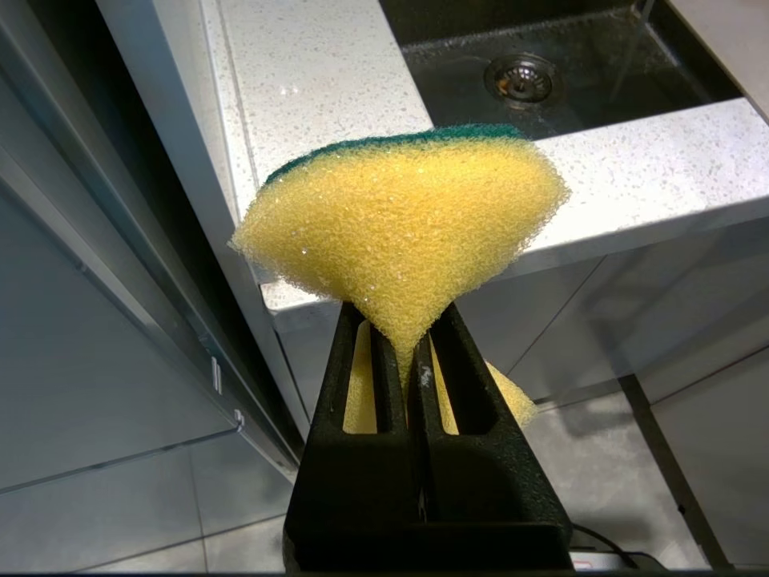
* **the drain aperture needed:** 4.3 inches.
